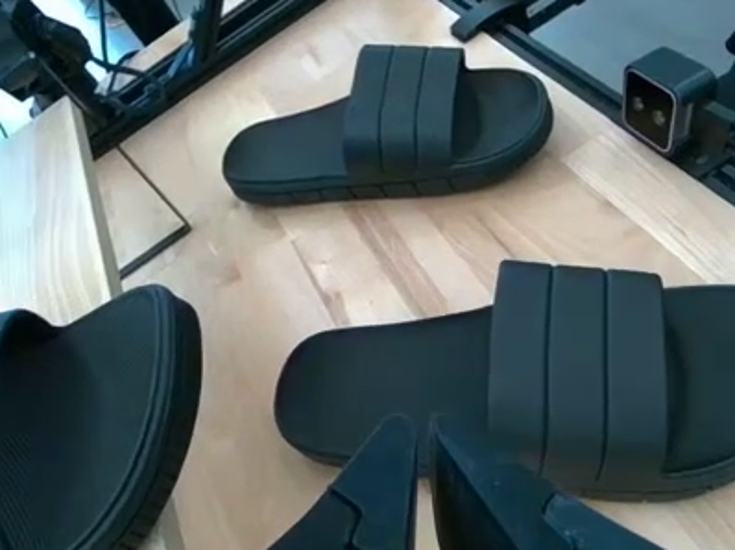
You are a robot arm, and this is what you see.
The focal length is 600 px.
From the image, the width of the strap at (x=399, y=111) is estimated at 0.073 m.
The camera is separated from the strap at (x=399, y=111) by 0.400 m.
